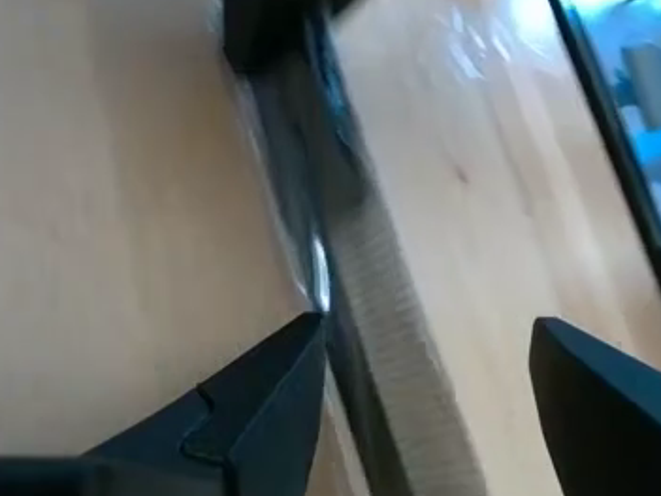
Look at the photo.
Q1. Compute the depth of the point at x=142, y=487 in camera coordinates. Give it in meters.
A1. Around 0.042 m.

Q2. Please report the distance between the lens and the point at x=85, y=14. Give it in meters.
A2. The point at x=85, y=14 sits about 0.103 m away.

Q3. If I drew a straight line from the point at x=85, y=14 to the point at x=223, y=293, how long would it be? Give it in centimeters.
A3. roughly 5.2 cm

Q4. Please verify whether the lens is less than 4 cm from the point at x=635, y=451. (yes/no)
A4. No.

